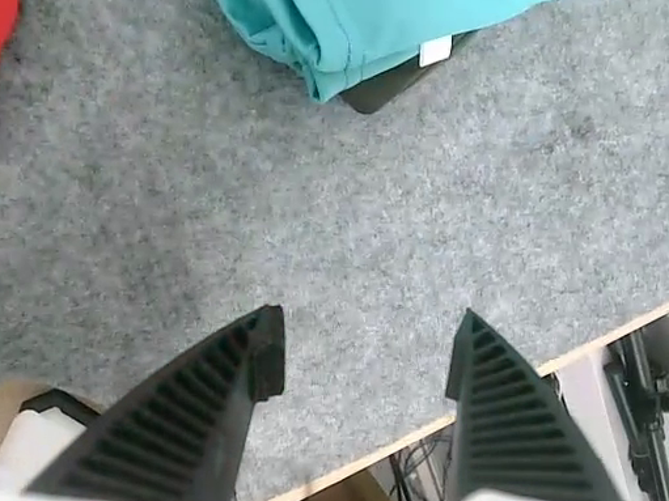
Input: What's nearer the camera in this picture, point x=80, y=400 or point x=262, y=340?
Output: point x=262, y=340
Input: What's nearer the camera in this picture, point x=361, y=68 or point x=437, y=262?
Output: point x=361, y=68
Input: Report the depth value at point x=59, y=138. Give it in m.
Output: 0.211 meters
Input: Can you estimate how far point x=59, y=138 is from point x=437, y=262 in m?
Output: 0.164 meters
Input: camera to point x=215, y=7 distance pls
Give it in m.
Output: 0.221 meters
Input: Give me the depth of point x=279, y=43. Give it in m.
Output: 0.196 meters
